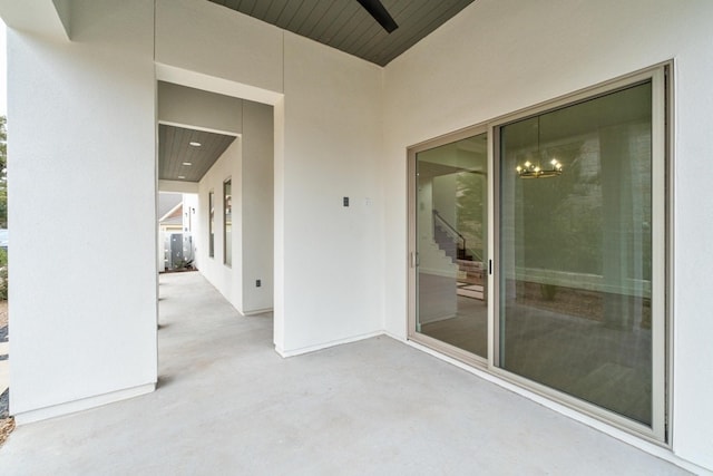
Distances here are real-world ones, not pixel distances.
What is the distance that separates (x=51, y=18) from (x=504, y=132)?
134 inches

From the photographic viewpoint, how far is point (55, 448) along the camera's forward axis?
190cm

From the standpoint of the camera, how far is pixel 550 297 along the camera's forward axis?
2.43 m

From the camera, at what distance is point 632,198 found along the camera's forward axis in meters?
2.00

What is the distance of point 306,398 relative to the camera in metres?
2.48

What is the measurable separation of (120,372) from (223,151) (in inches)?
189

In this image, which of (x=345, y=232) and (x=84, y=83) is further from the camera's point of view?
(x=345, y=232)

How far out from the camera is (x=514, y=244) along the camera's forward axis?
2.66 m

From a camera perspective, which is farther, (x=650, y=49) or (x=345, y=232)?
(x=345, y=232)

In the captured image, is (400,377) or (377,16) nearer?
(377,16)

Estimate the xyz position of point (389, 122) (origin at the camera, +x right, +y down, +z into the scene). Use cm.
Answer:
(41, -146, 392)

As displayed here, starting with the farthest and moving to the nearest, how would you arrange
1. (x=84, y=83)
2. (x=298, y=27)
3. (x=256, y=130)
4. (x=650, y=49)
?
(x=256, y=130)
(x=298, y=27)
(x=84, y=83)
(x=650, y=49)

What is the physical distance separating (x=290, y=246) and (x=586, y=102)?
281 centimetres

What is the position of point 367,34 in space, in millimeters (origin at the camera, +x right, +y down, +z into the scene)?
(113, -2168, 3305)

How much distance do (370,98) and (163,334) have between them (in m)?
4.04

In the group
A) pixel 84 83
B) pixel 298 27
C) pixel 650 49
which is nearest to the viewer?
pixel 650 49

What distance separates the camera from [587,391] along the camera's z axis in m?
2.21

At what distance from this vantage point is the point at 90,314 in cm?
237

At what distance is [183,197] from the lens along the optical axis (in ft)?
50.4

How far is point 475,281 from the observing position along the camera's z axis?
299 centimetres

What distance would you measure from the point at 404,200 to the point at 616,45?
7.07 feet

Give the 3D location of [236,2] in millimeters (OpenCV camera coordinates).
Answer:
(-1093, -2145, 2836)

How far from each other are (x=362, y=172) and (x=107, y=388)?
3.16 m
